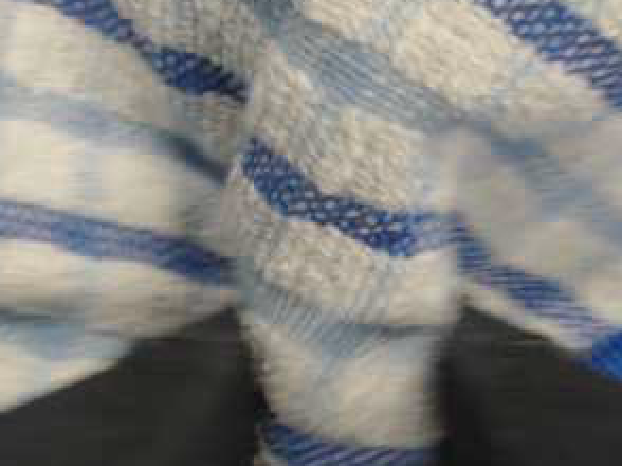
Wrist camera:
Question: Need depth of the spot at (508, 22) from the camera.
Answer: 12.7 centimeters.

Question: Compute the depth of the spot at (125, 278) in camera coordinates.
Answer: 15.5 centimeters.

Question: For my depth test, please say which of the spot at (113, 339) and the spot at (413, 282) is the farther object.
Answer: The spot at (113, 339).

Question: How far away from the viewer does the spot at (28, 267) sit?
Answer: 15.3 centimeters.

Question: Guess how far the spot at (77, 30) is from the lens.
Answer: 15.5 centimeters.

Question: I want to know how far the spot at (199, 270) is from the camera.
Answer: 15.6 centimeters.

